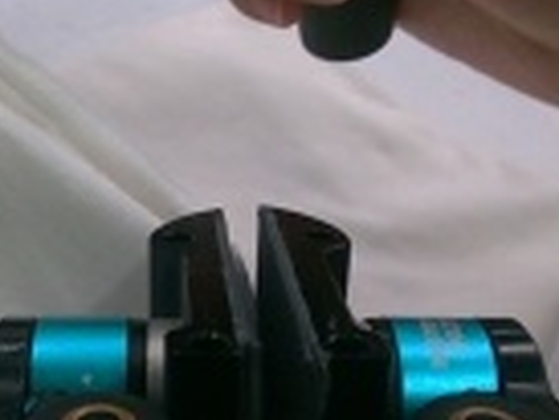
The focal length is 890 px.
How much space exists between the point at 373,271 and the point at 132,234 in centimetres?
17.6

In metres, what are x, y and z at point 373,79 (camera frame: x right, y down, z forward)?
(0.039, -0.056, 0.403)

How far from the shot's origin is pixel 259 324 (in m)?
0.105

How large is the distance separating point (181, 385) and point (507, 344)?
0.033m

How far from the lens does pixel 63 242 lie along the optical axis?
0.138m

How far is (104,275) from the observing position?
5.39 inches

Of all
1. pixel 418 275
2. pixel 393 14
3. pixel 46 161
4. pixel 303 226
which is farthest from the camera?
pixel 418 275

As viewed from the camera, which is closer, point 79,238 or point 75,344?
point 75,344

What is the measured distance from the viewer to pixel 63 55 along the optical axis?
0.322m

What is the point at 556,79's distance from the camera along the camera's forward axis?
0.669 ft

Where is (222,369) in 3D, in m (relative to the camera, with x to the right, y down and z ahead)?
(-0.006, 0.015, 0.083)

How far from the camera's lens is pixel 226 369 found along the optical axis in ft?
0.271

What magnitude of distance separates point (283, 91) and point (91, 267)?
237 mm

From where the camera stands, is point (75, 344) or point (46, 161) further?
point (46, 161)

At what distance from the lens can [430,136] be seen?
1.261 feet

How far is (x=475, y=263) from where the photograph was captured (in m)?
0.331

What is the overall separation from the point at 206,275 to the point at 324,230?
0.019 m

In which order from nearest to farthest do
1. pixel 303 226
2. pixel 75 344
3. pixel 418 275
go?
pixel 75 344 < pixel 303 226 < pixel 418 275

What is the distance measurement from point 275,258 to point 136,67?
0.246 metres

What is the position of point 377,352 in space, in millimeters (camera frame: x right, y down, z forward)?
(9, 13, 83)

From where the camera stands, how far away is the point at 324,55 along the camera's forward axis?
8.75 inches

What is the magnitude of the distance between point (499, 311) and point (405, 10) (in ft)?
0.443

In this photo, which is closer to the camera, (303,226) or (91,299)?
(303,226)
